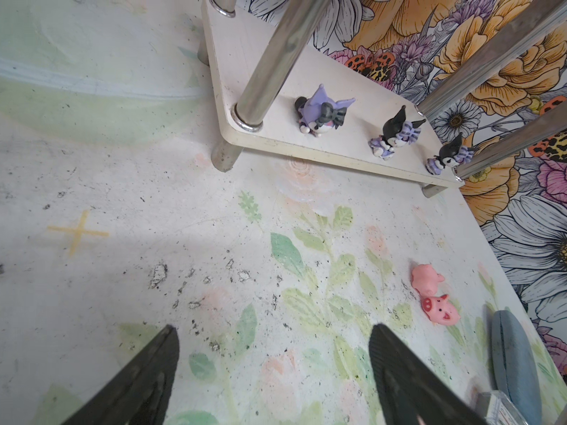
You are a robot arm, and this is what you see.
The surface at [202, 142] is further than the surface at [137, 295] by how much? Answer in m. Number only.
0.086
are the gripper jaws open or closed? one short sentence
The gripper jaws are open.
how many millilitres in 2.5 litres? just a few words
2500 millilitres
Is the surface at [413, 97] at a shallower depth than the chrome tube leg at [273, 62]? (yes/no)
no
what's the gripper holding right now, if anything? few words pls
Nothing, the fingers are empty
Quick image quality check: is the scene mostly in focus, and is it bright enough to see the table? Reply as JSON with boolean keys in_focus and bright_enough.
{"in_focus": true, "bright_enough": true}
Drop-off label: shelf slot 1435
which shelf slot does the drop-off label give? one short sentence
The label gives shelf slot 1435.
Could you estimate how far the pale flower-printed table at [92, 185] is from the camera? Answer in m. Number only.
0.178
